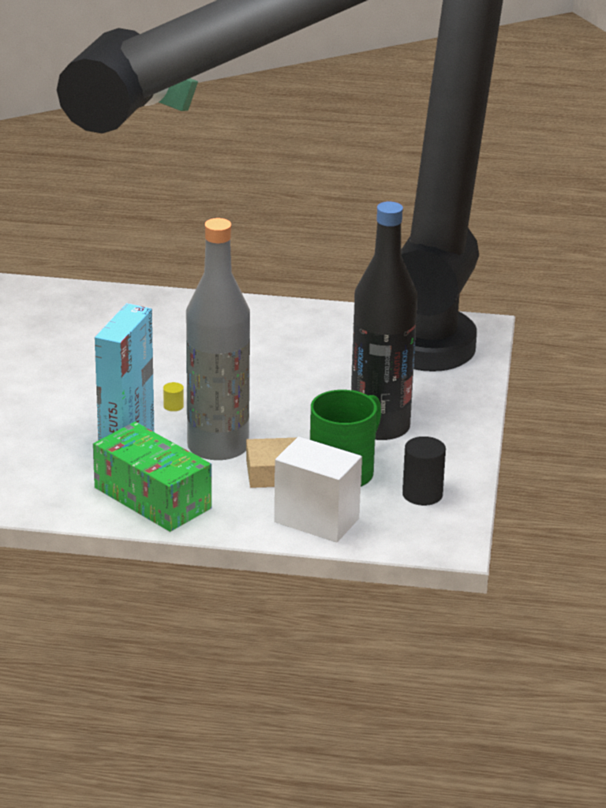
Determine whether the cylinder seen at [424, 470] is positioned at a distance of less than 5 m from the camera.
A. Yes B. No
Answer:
A.
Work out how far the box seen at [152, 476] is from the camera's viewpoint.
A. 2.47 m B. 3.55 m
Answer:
A.
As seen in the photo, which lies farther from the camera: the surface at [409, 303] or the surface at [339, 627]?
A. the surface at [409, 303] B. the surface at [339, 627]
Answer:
B.
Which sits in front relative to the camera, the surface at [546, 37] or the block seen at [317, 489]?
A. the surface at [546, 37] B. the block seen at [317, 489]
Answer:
B.
